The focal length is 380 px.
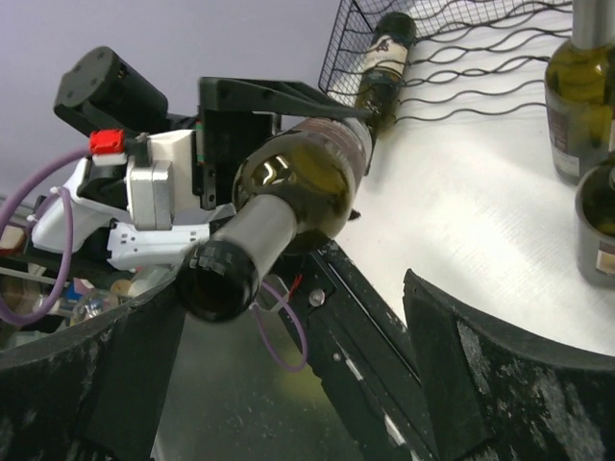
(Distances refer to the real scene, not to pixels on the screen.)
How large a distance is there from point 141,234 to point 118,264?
56 mm

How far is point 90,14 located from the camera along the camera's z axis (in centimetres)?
53.7

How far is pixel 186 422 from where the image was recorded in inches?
27.82

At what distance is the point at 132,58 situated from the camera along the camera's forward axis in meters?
0.60

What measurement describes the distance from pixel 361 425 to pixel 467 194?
0.36 m

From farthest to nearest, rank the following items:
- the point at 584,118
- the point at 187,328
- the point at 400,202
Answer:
the point at 187,328, the point at 400,202, the point at 584,118

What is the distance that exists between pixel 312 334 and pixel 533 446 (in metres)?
0.56

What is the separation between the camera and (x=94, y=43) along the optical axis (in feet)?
1.84

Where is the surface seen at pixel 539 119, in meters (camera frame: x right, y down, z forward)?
(0.323, -0.159, 0.525)

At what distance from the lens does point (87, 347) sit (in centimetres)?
8.2

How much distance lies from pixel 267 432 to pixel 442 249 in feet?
1.31

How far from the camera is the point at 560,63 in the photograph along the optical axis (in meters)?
0.33

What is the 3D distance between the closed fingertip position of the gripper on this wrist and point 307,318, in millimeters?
498

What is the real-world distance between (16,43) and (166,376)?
610mm

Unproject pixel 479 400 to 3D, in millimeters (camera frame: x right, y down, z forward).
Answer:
(38, 38, 84)

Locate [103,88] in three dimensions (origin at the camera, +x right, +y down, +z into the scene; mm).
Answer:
(-152, -106, 274)

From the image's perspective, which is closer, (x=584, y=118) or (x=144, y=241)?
(x=584, y=118)

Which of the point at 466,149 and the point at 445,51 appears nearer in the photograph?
the point at 466,149

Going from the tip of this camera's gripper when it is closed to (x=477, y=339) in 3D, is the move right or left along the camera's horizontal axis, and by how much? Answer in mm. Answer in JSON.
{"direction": "right", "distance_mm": 44}

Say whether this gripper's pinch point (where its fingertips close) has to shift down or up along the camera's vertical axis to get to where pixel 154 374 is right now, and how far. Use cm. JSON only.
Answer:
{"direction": "down", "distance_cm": 2.4}

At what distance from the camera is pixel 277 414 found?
603 millimetres

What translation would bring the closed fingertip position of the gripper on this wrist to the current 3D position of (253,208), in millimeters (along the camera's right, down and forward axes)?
(-19, -30, 19)

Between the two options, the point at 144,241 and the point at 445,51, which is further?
the point at 445,51

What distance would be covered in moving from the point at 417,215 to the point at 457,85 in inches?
9.07

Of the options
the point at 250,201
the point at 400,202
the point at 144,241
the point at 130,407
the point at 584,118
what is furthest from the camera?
the point at 400,202

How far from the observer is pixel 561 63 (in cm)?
33.0

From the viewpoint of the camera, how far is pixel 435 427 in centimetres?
11.3
